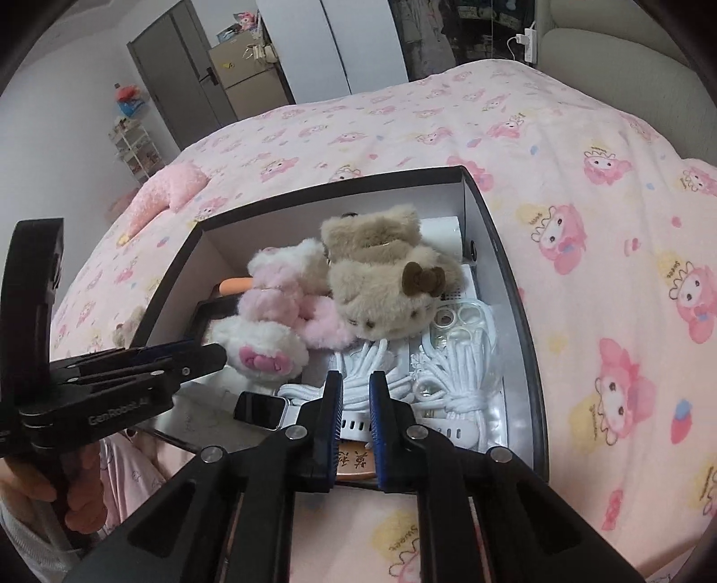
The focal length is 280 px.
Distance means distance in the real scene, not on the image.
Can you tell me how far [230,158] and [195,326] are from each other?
714mm

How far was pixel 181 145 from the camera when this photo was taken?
84.73 inches

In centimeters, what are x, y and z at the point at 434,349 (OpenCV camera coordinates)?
(5.2, 2.8, 17.5)

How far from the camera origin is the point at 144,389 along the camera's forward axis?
0.091m

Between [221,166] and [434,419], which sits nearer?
[434,419]

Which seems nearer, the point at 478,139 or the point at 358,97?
the point at 478,139

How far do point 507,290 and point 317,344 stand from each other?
0.133m

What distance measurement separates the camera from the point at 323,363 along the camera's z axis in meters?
0.194

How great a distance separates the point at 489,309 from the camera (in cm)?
18.1

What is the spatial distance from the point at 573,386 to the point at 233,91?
7.748ft

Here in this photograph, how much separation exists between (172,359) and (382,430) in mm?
124

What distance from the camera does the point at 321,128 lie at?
635mm

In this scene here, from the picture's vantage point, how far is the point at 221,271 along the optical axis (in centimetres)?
32.3

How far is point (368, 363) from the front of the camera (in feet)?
0.576

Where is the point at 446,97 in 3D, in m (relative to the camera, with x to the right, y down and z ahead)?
(0.270, -0.614, 0.607)

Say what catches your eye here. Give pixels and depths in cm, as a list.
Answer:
- white-strapped smartwatch [260,411]: 16.7 cm
- pink pillow [170,193]: 58.8 cm

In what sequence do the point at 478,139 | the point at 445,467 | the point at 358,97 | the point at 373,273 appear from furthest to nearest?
the point at 358,97
the point at 478,139
the point at 373,273
the point at 445,467

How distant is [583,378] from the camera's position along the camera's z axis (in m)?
0.149
